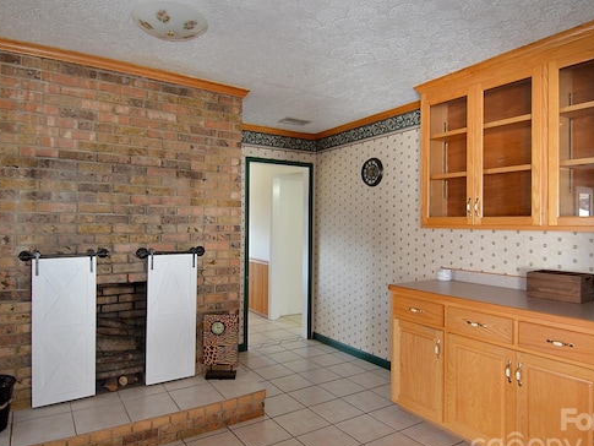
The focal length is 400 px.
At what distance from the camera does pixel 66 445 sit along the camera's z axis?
227 centimetres

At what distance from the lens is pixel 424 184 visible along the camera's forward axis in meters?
3.22

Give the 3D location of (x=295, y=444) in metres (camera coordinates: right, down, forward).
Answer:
(-0.01, 1.45, 2.61)

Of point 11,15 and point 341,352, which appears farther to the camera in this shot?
point 341,352

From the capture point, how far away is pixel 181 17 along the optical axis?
212 centimetres

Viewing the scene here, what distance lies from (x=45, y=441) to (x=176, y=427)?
2.41ft

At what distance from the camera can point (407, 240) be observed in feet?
12.3

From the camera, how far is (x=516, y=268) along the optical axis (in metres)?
2.87

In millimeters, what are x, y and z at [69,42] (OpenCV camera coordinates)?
(-1438, -1141, 2499)

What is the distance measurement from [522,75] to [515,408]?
2.03 meters

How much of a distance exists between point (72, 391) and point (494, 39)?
3509 millimetres

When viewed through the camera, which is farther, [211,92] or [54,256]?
[211,92]

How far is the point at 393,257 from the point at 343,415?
155cm

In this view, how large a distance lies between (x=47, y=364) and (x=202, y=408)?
1.05 meters

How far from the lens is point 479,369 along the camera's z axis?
8.08 feet

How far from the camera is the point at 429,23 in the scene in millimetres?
2205

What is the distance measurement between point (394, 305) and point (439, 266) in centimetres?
66

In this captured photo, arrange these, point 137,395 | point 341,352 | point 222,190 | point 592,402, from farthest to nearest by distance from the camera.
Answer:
point 341,352 > point 222,190 > point 137,395 > point 592,402

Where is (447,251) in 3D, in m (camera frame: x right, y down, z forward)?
(1.27, 0.24, 3.37)

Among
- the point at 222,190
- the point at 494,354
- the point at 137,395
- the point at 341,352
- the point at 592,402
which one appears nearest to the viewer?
the point at 592,402

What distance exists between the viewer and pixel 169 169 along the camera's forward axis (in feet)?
10.1

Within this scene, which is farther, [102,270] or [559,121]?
[102,270]

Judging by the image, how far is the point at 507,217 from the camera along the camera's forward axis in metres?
2.68
